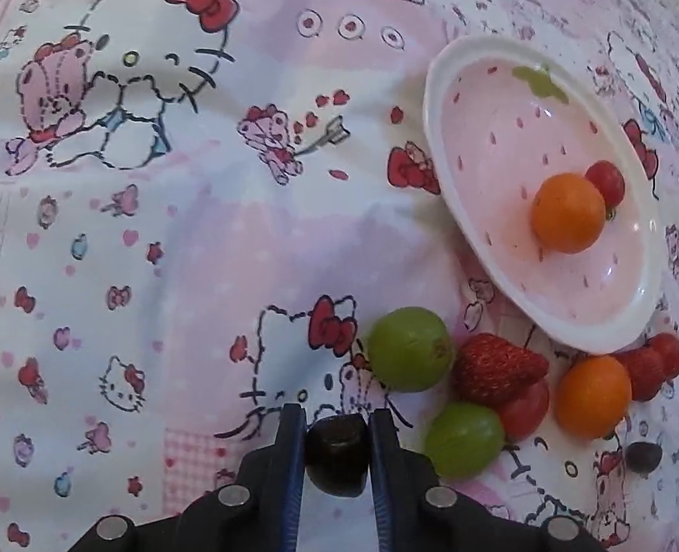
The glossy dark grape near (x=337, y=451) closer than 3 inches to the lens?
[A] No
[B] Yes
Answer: A
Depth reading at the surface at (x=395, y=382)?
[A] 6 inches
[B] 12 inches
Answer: A
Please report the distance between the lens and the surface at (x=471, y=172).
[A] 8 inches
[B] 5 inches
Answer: A
